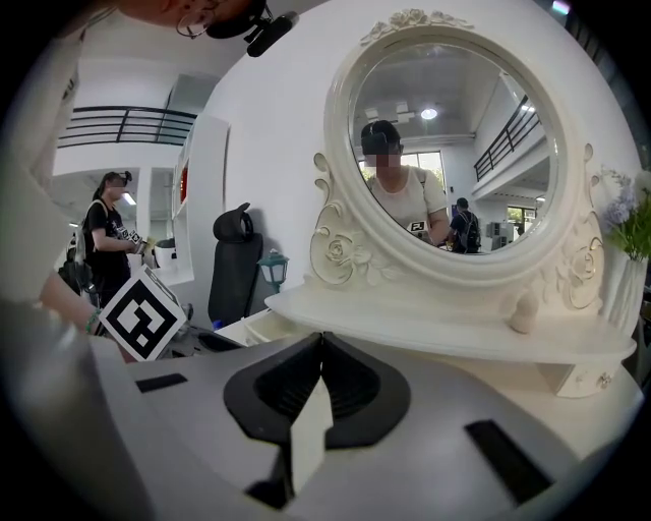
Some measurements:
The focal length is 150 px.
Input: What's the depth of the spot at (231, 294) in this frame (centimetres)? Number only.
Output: 60.8
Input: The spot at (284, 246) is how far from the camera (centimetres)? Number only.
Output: 58.3
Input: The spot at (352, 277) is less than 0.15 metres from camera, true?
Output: No
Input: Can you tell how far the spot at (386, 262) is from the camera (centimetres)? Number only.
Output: 28.9
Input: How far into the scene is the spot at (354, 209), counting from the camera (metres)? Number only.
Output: 0.295
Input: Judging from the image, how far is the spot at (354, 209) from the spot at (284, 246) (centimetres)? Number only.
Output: 36.7
